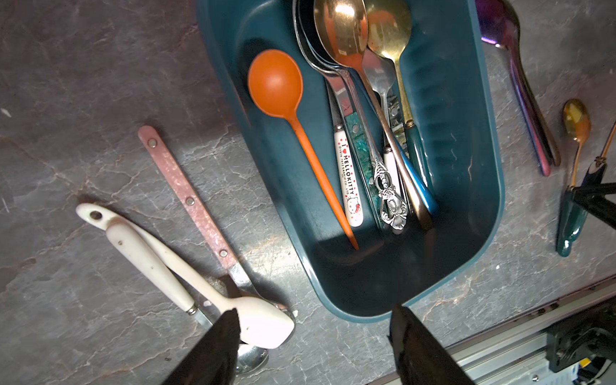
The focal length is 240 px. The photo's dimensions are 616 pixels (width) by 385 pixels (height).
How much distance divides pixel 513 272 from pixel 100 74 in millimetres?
456

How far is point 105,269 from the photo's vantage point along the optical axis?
19.1 cm

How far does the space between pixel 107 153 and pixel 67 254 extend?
0.076m

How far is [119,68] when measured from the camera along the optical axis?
0.548 ft

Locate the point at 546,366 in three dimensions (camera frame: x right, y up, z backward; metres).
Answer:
(0.350, -0.238, -0.347)

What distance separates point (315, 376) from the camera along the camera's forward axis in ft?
0.843

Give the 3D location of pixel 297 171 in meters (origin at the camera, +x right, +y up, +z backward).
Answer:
(-0.008, 0.017, -0.205)

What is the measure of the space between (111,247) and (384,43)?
255mm

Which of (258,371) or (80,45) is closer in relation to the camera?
(80,45)

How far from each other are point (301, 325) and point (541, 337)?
0.361m

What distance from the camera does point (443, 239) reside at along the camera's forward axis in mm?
211

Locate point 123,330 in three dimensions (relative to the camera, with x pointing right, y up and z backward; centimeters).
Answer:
(-14.8, -10.3, -20.3)

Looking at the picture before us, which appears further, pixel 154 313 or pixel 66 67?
pixel 154 313

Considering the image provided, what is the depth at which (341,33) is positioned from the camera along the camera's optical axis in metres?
0.169

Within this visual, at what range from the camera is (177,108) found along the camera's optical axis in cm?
17.9

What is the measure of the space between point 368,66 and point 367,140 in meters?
0.056

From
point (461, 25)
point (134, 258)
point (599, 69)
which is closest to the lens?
point (461, 25)

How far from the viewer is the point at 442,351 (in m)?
0.070

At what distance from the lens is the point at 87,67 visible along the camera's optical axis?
16.3 centimetres

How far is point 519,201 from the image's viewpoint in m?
0.280

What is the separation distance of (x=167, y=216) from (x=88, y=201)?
51 millimetres

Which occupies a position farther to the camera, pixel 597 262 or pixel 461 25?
pixel 597 262

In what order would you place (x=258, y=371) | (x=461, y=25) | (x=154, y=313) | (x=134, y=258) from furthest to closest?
(x=258, y=371) → (x=154, y=313) → (x=134, y=258) → (x=461, y=25)
